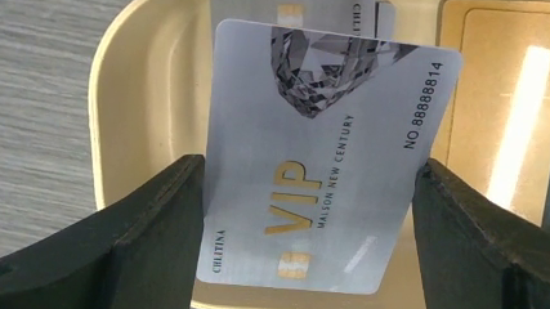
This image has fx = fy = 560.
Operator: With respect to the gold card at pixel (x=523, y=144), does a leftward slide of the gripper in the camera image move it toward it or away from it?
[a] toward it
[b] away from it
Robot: [b] away from it
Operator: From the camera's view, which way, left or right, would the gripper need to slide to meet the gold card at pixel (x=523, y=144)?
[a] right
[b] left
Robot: [a] right
